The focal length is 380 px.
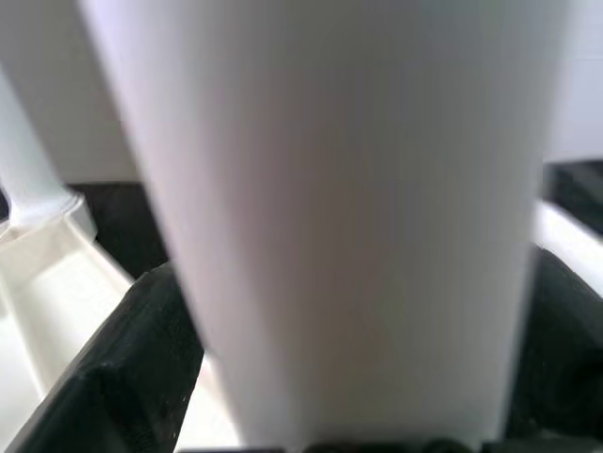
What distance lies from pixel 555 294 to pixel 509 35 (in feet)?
0.148

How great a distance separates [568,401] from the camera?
0.061 metres

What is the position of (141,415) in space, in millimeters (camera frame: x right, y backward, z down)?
(-26, -61, 31)

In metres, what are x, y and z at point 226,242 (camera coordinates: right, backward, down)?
(-0.012, -0.060, 0.003)

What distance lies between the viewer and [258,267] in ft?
0.197

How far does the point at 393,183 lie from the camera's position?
0.052 meters

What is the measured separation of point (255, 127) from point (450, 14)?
0.088 ft

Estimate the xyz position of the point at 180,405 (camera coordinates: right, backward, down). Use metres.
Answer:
(-0.023, -0.070, 0.034)

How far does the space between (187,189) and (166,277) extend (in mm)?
25

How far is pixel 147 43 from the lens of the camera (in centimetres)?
4.8

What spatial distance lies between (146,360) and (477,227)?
0.184 feet

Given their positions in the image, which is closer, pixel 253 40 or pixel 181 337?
pixel 253 40

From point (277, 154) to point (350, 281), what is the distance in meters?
0.023

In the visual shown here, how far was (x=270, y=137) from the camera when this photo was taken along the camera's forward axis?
50 mm

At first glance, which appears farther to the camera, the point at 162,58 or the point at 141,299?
the point at 141,299

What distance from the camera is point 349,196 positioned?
2.09 inches

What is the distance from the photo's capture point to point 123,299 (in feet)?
0.236

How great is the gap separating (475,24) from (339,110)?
18 millimetres

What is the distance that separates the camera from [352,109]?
0.048m

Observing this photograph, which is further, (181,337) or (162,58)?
(181,337)

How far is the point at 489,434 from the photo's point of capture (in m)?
0.069
